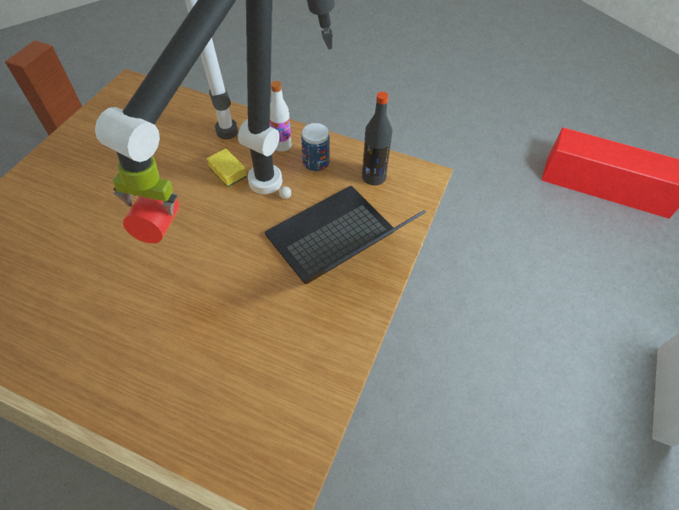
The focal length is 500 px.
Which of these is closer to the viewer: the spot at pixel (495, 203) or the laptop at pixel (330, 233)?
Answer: the laptop at pixel (330, 233)
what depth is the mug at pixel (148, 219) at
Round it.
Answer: 1.1 m
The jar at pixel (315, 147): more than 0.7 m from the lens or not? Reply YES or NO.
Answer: YES
